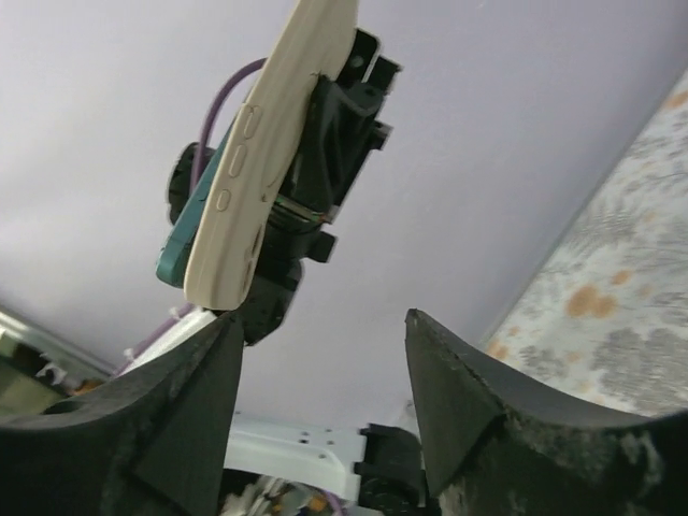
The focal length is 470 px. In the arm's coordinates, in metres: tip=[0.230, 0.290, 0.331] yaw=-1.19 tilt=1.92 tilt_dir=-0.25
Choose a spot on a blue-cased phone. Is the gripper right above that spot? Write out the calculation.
Blue-cased phone: at (177, 249)
Going straight down, the gripper lands at: (323, 320)
Gap right in the picture ≈ -0.005 m
Gap up in the picture ≈ 0.003 m
Picture right, in the arm's axes = (cos(yaw), sin(yaw)) = (cos(-1.19), sin(-1.19)) = (0.372, -0.928)
Picture up, in the arm's axes = (-sin(yaw), cos(yaw)) = (0.928, 0.372)
Move = gap right × picture right + gap up × picture up = -0.005 × (0.372, -0.928) + 0.003 × (0.928, 0.372) = (0.001, 0.006) m
Goal = tip + move = (0.230, 0.290) + (0.001, 0.006) = (0.231, 0.296) m
Length of the move = √(0.001² + 0.006²) = 0.006 m
Lined up (within 0.02 m)? 0.006 < 0.02, so yes
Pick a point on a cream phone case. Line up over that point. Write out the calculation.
Cream phone case: at (310, 54)
Going straight down, the gripper lands at: (323, 320)
Gap right in the picture ≈ 0.074 m (as if seen from straight overhead; perspective puts the point's pixel left of the landing spot)
Gap up in the picture ≈ 0.033 m
Picture right, in the arm's axes = (cos(yaw), sin(yaw)) = (cos(-1.19), sin(-1.19)) = (0.372, -0.928)
Picture up, in the arm's axes = (-sin(yaw), cos(yaw)) = (0.928, 0.372)
Move = gap right × picture right + gap up × picture up = 0.074 × (0.372, -0.928) + 0.033 × (0.928, 0.372) = (0.058, -0.056) m
Goal = tip + move = (0.230, 0.290) + (0.058, -0.056) = (0.288, 0.234) m
Length of the move = √(0.058² + (-0.056)²) = 0.081 m
Already lined up (within 0.02 m)? 0.081 ≥ 0.02, so no
